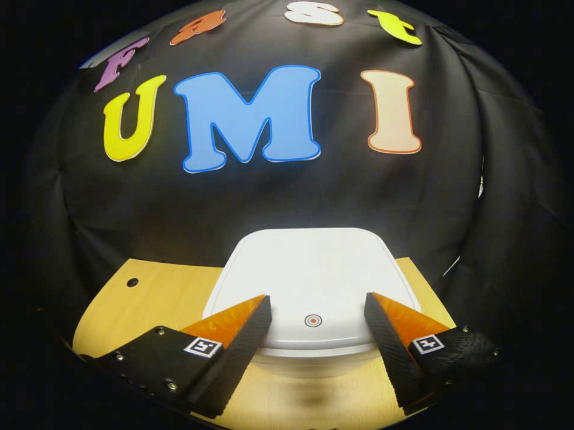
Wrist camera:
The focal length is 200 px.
more distant of the spot at 252,304 / the spot at 425,168	the spot at 425,168
the spot at 425,246 observed depth	53.1 centimeters
the spot at 346,175 range from camera	45.6 centimeters
true distance the spot at 405,98 to the spot at 443,223	47.1 centimeters
distance camera to the spot at 405,98	34.5 centimeters
